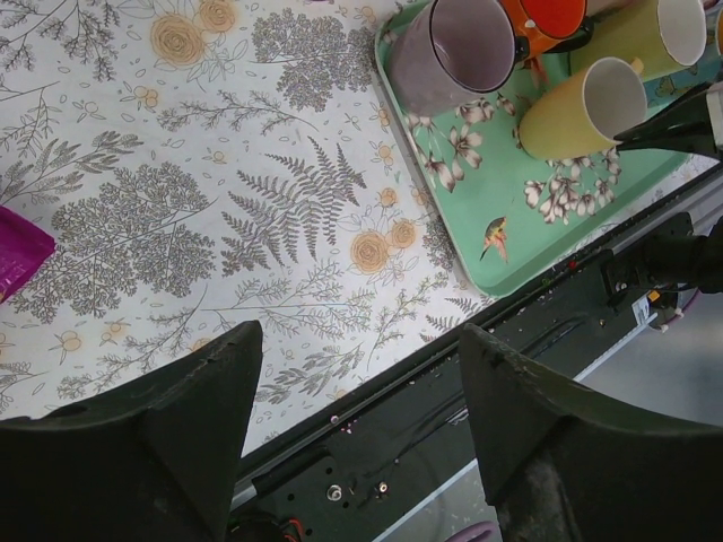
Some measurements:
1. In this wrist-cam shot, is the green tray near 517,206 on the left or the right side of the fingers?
right
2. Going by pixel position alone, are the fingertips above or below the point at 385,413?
Above
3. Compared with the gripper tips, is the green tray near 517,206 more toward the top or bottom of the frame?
Top
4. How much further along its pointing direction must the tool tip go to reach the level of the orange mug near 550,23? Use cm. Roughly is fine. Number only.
35
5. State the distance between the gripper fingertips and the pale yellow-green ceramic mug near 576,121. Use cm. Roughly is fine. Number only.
37
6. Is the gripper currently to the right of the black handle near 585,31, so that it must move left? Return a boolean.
False
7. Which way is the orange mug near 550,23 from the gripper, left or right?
right
